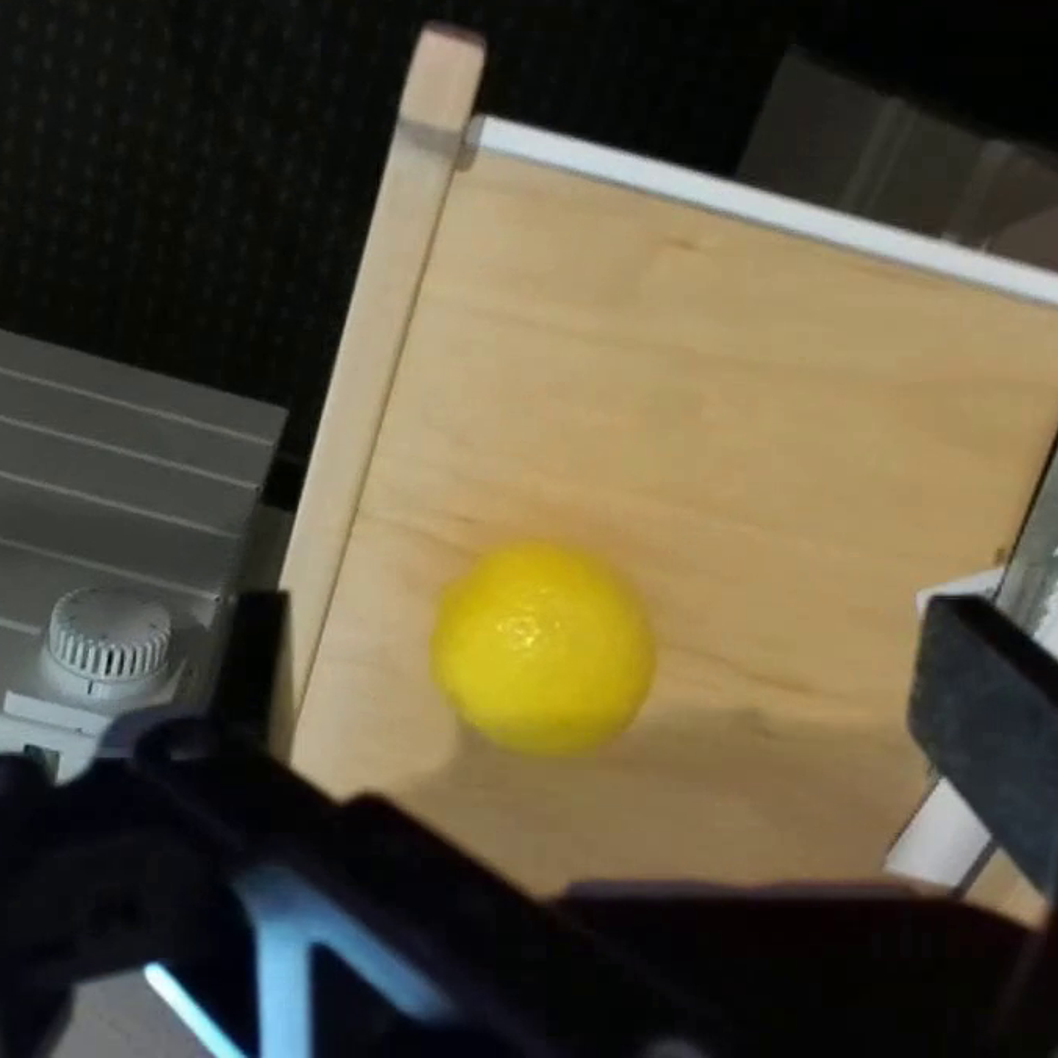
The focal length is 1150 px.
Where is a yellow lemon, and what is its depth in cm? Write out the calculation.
Pixel: (545, 637)
Opposite edges: (432, 648), (653, 648)
Size in the image = 653 - 432 = 221 px
Real size ≈ 7.1 cm
Distance from the camera = focal length · real size / size in the image = 1150 · 7.1 / 221 = 36.9 cm
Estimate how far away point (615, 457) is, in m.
0.38
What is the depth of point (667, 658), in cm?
41.2
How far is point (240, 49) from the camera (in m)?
0.98
